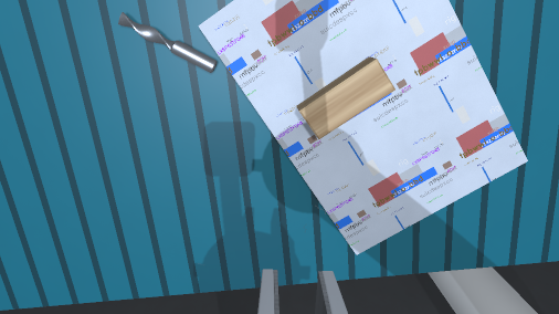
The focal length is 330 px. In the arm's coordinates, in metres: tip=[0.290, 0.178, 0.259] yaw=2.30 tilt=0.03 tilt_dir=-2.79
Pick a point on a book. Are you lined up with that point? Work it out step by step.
Book: pixel (346, 24)
Where the gripper would land: (277, 152)
Gap right in the picture ~ 0.048 m
Gap up in the picture ~ 0.110 m
Picture right, in the arm's axes = (cos(yaw), sin(yaw)) = (cos(2.30), sin(2.30)) = (-0.666, 0.746)
Picture up, in the arm's axes = (-sin(yaw), cos(yaw)) = (-0.746, -0.666)
Move = gap right * picture right + gap up * picture up = 0.048 * (-0.666, 0.746) + 0.110 * (-0.746, -0.666) = (-0.114, -0.037) m
Goal = tip + move = (0.290, 0.178) + (-0.114, -0.037) = (0.176, 0.141) m
Distance to move = sqrt((-0.114)**2 + (-0.037)**2) = 0.120 m
Lined up (within 0.02 m)? 0.120 >= 0.02, so no
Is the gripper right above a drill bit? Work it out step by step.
Drill bit: pixel (171, 45)
Where the gripper would land: (277, 152)
Gap right in the picture ~ -0.087 m
Gap up in the picture ~ 0.091 m
Picture right, in the arm's axes = (cos(yaw), sin(yaw)) = (cos(2.30), sin(2.30)) = (-0.666, 0.746)
Picture up, in the arm's axes = (-sin(yaw), cos(yaw)) = (-0.746, -0.666)
Move = gap right * picture right + gap up * picture up = -0.087 * (-0.666, 0.746) + 0.091 * (-0.746, -0.666) = (-0.010, -0.126) m
Goal = tip + move = (0.290, 0.178) + (-0.010, -0.126) = (0.280, 0.052) m
Distance to move = sqrt((-0.010)**2 + (-0.126)**2) = 0.126 m
Lined up (within 0.02 m)? 0.126 >= 0.02, so no
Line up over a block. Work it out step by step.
Block: pixel (346, 96)
Where the gripper would land: (277, 152)
Gap right in the picture ~ 0.048 m
Gap up in the picture ~ 0.058 m
Picture right, in the arm's axes = (cos(yaw), sin(yaw)) = (cos(2.30), sin(2.30)) = (-0.666, 0.746)
Picture up, in the arm's axes = (-sin(yaw), cos(yaw)) = (-0.746, -0.666)
Move = gap right * picture right + gap up * picture up = 0.048 * (-0.666, 0.746) + 0.058 * (-0.746, -0.666) = (-0.075, -0.003) m
Goal = tip + move = (0.290, 0.178) + (-0.075, -0.003) = (0.215, 0.175) m
Distance to move = sqrt((-0.075)**2 + (-0.003)**2) = 0.075 m
Already lined up (within 0.02 m)? 0.075 >= 0.02, so no
